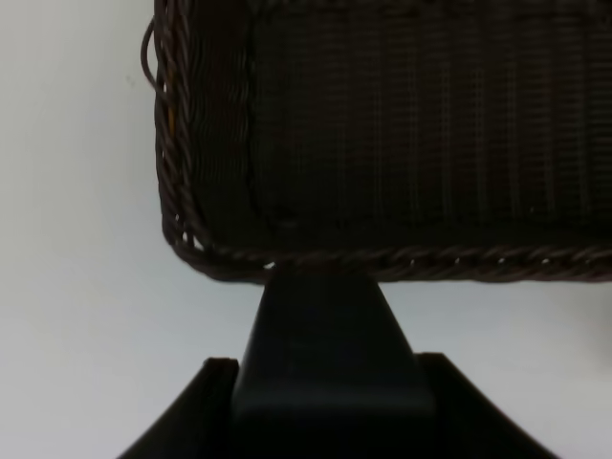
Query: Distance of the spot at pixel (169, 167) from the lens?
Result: 248 millimetres
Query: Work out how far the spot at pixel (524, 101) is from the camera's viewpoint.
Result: 348 millimetres
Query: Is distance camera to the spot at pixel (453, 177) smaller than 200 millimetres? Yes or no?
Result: no
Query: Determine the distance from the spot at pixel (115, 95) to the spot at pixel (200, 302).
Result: 129 millimetres
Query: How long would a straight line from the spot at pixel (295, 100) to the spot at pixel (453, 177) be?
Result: 103 millimetres
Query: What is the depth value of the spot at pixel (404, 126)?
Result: 342 millimetres
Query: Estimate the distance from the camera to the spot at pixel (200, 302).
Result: 340 millimetres
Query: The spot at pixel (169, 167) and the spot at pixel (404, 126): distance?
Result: 152 millimetres
